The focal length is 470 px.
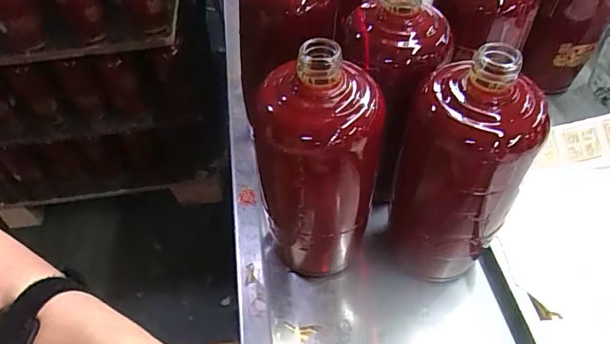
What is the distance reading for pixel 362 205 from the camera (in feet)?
1.125

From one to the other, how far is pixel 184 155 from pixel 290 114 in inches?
38.18

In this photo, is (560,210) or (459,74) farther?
(560,210)

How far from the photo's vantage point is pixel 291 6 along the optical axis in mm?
366

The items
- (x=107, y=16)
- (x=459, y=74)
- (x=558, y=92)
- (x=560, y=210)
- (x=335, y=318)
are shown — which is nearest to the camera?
(x=459, y=74)

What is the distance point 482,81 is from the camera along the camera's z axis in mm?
262

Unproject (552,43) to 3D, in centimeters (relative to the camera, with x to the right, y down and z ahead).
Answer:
(27.7, -14.3, 52.5)

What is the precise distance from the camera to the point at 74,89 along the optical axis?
3.357 feet

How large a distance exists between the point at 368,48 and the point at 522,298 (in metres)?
0.218

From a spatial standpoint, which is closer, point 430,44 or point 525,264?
point 430,44

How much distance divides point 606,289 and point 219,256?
0.995 metres

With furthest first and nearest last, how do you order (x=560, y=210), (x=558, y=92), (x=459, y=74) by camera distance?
(x=558, y=92) → (x=560, y=210) → (x=459, y=74)

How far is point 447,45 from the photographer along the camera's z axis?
343 millimetres

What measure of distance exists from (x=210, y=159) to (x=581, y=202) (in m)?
0.934

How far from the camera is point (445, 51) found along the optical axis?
0.340 metres

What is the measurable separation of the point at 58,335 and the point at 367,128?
21.0 centimetres

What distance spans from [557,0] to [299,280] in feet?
1.265

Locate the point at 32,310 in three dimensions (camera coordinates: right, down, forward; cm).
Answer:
(-15.6, 7.9, 26.8)

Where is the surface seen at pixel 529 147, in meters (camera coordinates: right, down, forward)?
(0.132, -0.014, 0.276)

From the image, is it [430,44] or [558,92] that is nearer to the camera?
[430,44]

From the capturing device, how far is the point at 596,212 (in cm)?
40.4

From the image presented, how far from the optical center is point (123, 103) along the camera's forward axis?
1.036 meters

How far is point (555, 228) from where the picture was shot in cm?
38.6
